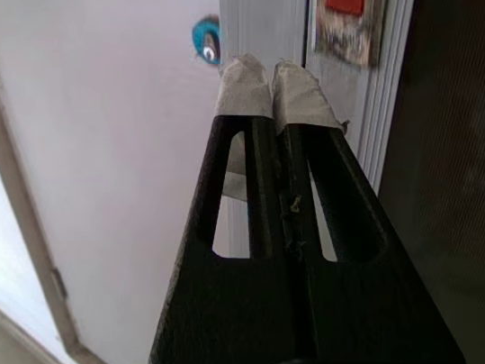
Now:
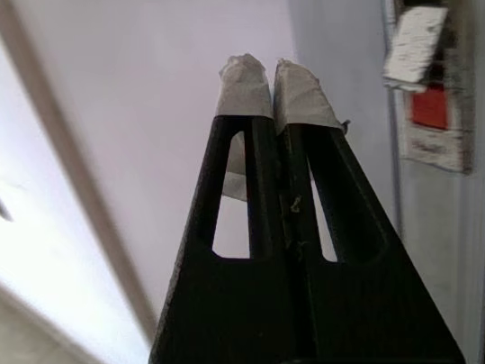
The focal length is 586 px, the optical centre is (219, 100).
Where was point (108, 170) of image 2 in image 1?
[17, 98]
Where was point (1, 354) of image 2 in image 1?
out of view
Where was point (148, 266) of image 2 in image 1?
[48, 203]
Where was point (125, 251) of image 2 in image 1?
[27, 186]
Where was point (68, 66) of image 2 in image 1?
out of view
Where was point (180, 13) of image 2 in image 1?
out of view
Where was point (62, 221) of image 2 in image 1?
out of view
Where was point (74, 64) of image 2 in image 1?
out of view
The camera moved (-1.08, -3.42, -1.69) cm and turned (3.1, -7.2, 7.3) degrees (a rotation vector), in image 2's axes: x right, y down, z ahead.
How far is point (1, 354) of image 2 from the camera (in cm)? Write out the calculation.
Match in image 1: out of view, so can't triangulate
Depth ≈ 184.4 cm
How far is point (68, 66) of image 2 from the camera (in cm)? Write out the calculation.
Match in image 1: out of view, so can't triangulate
Depth ≈ 81.6 cm
